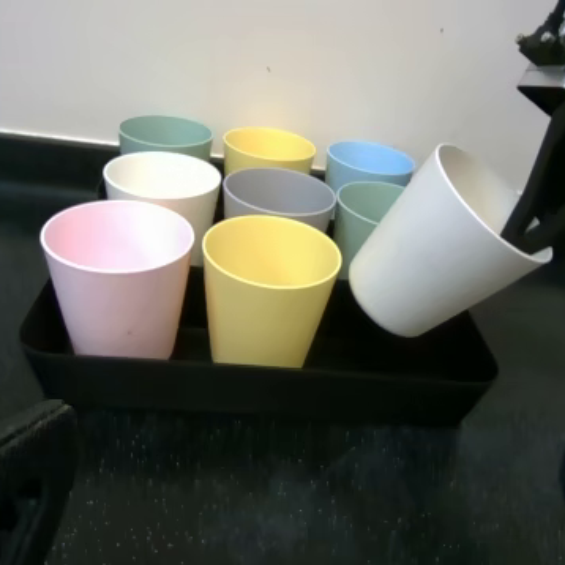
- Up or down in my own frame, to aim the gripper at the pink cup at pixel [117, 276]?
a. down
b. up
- a
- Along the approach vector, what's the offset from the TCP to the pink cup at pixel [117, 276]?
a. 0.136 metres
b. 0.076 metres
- a
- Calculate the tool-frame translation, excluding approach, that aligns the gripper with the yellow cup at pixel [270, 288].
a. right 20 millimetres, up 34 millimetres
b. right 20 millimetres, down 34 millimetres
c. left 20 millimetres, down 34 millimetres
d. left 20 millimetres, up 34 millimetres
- c
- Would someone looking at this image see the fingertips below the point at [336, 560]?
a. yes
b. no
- b
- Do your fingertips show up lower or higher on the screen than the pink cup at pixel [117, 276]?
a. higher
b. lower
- b
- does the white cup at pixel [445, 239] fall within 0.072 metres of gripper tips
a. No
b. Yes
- a
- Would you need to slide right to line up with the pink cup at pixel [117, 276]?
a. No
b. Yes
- a
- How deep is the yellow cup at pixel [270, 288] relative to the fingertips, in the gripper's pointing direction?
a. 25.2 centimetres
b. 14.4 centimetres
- b
